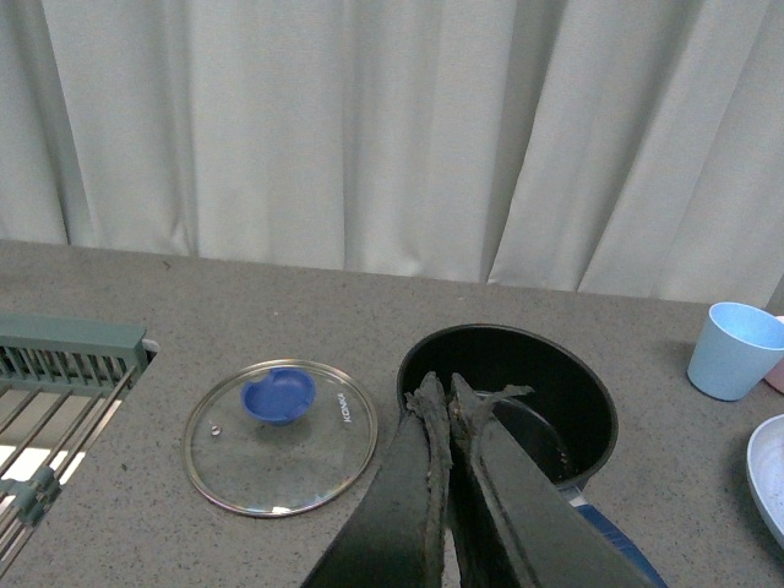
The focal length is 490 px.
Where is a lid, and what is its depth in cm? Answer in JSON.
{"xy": [279, 434], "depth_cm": 44.3}
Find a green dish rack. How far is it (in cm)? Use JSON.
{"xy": [55, 406], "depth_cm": 53.0}
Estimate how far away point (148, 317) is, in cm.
57.7
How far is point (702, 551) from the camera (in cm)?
38.0
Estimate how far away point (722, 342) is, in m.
0.49
